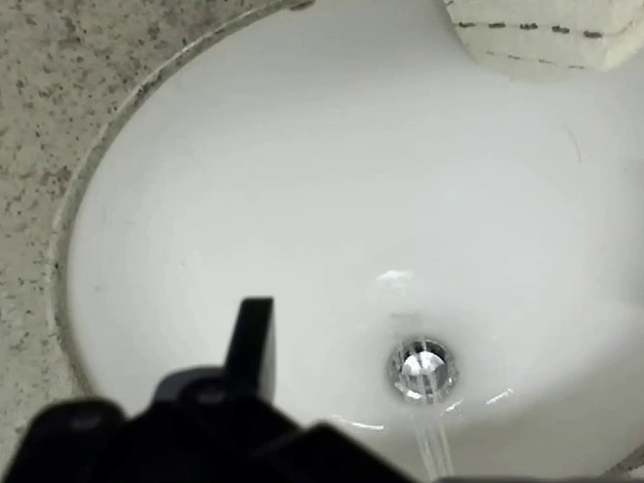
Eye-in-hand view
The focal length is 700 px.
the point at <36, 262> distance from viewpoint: 0.42 m
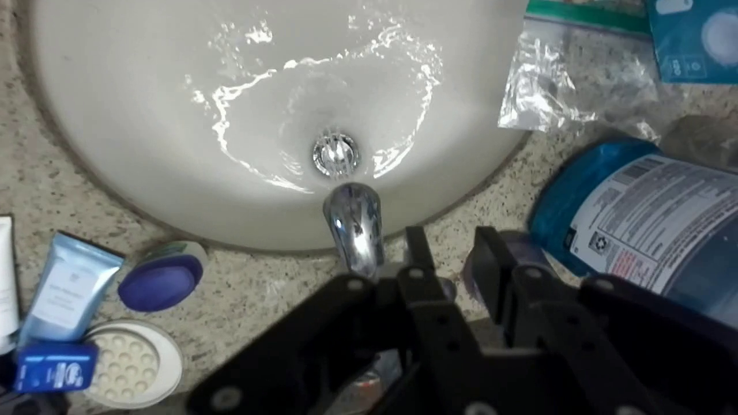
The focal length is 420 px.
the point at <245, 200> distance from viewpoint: 0.38 m
